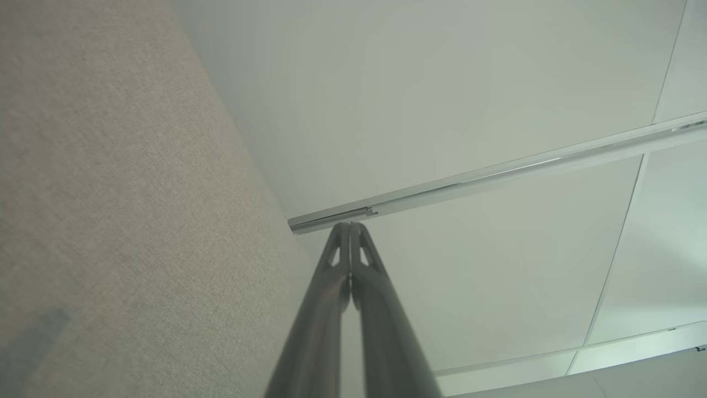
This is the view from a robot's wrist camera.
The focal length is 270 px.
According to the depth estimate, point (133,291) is 16.6 cm from the camera.
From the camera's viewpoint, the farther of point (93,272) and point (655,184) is point (655,184).
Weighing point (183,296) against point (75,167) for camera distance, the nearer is point (75,167).
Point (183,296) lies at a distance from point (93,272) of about 6.5 cm.
